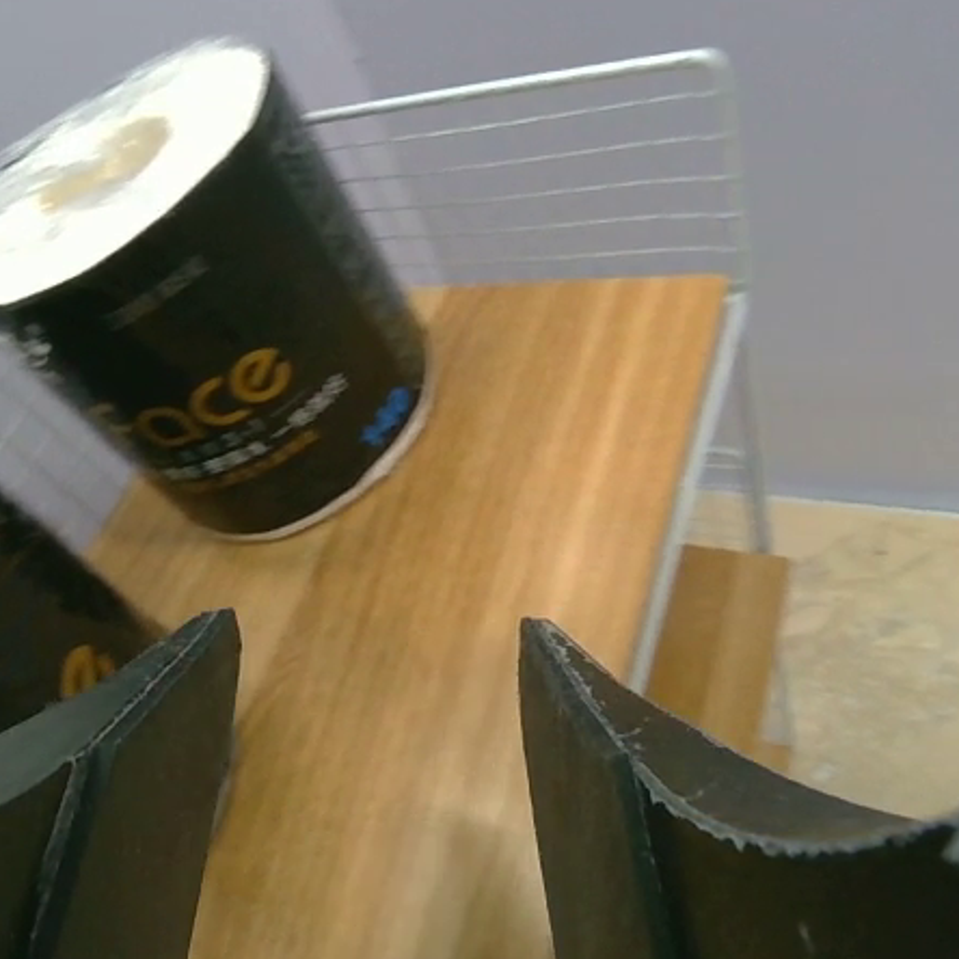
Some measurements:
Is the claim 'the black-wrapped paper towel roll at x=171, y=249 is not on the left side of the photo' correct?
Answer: no
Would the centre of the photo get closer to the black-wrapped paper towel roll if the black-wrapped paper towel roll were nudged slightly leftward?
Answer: no
